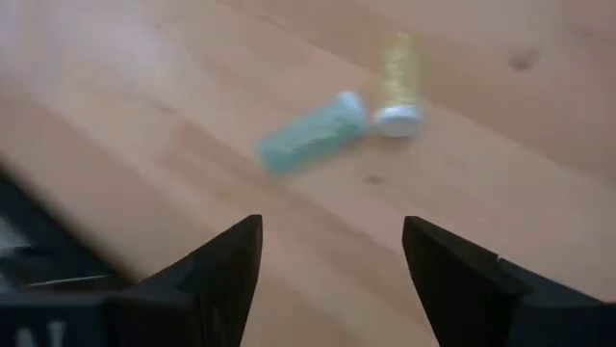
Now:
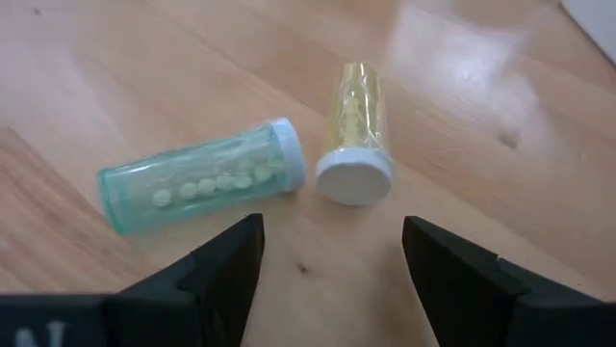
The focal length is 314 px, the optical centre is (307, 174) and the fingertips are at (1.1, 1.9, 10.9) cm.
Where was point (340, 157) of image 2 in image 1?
[386, 113]
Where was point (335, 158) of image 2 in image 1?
[383, 113]
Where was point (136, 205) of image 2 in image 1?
[279, 156]
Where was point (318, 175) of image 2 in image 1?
[375, 123]
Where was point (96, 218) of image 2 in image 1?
[256, 165]
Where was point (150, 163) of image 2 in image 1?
[280, 132]
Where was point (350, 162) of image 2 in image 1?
[393, 116]
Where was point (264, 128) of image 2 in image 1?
[339, 102]
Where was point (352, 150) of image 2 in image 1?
[394, 108]
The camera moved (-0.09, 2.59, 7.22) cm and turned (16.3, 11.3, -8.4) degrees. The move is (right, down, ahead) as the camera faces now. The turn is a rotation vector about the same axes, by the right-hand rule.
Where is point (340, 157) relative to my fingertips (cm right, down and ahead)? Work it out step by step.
Same point in image 1: (386, 113)
Lens distortion: small
Without the rotation = (386, 113) rotated by (-16.3, -11.3, 8.4) degrees = (323, 211)
Disparity in y = 211 − 157 = 54 px
Pixels from centre = 211 − 174 = 37 px
Depth = (focal length × move down − pixels from centre × move ahead) ÷ disparity = (314 × 2.59 − 37 × 7.22) ÷ 54 = (813.26 − 267.14) ÷ 54 = 546.12 ÷ 54 = 10.1 cm
Right of the camera = (x − centre x) × depth ÷ focal length = (340 − 307) × 10.1 ÷ 314 = 1.1 cm
Down from the camera = (y − centre y) × depth ÷ focal length = (157 − 174) × 10.1 ÷ 314 = -0.5 cm
From the fingertips = (right, down, depth) − fingertips = (1.1, -0.5, 10.1) − (1.1, 1.9, 10.9) = (0.0, -2.4, -0.8) cm
Between the fingers? no
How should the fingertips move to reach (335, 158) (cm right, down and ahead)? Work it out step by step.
Same point in image 1: (383, 113)
Lens distortion: small
Without the rotation = (383, 113) rotated by (-16.3, -11.3, 8.4) degrees = (320, 210)
Disparity in y = 210 − 158 = 52 px
Pixels from centre = 210 − 174 = 36 px
Depth = (focal length × move down − pixels from centre × move ahead) ÷ disparity = (314 × 2.59 − 36 × 7.22) ÷ 52 = (813.26 − 259.92) ÷ 52 = 553.34 ÷ 52 = 10.6 cm
Right of the camera = (x − centre x) × depth ÷ focal length = (335 − 307) × 10.6 ÷ 314 = 0.9 cm
Down from the camera = (y − centre y) × depth ÷ focal length = (158 − 174) × 10.6 ÷ 314 = -0.5 cm
From the fingertips = (right, down, depth) − fingertips = (0.9, -0.5, 10.6) − (1.1, 1.9, 10.9) = (-0.2, -2.4, -0.3) cm
Between the fingers? no
